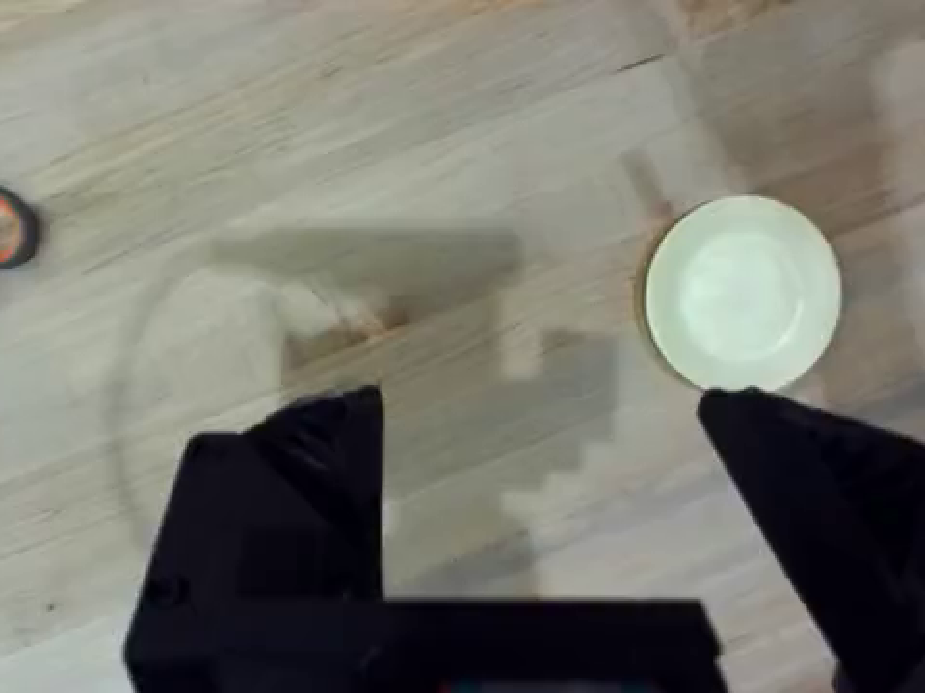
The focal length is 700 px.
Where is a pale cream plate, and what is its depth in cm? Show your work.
Pixel: (742, 291)
Opposite edges: (640, 292), (841, 292)
Apparent size = 841 - 640 = 201 px
Actual size: about 11.8 cm
Distance = focal length * actual size / apparent size = 700 * 11.8 / 201 = 41.1 cm
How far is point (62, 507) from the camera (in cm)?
39.6
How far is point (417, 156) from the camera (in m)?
0.398
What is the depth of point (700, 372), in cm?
40.6
